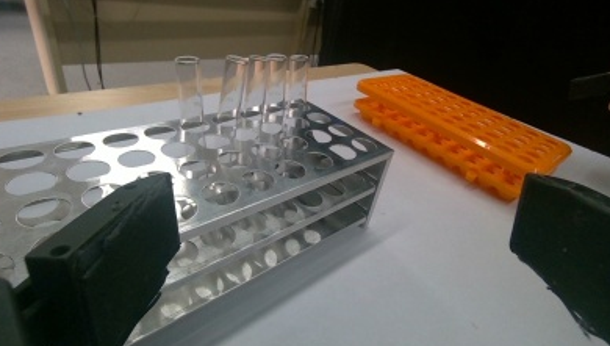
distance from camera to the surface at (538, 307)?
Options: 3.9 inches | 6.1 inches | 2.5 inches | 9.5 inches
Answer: 9.5 inches
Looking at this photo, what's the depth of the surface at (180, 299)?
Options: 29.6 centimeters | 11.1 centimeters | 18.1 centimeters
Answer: 18.1 centimeters
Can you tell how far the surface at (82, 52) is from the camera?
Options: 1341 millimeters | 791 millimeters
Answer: 1341 millimeters
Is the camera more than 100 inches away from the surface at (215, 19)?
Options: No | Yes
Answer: No
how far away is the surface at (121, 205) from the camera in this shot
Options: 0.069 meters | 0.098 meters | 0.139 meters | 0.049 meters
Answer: 0.069 meters
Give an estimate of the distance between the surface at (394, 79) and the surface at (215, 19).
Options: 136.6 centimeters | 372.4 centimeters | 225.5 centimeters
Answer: 136.6 centimeters
